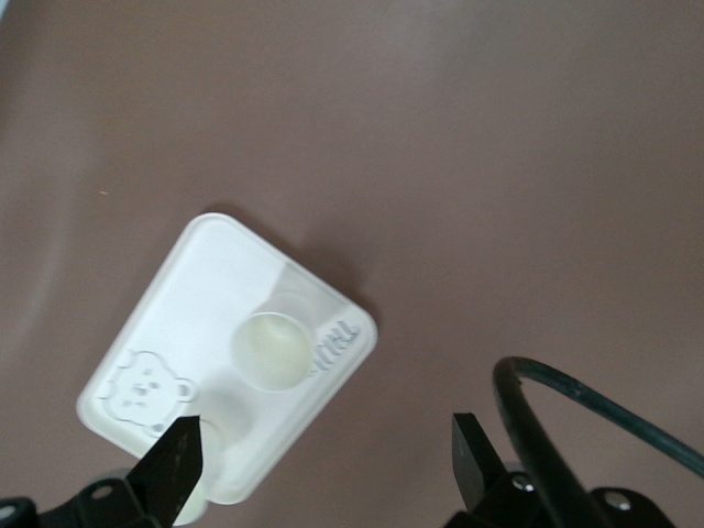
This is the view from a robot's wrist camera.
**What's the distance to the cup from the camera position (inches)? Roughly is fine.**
15 inches

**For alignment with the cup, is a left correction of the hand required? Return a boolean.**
true

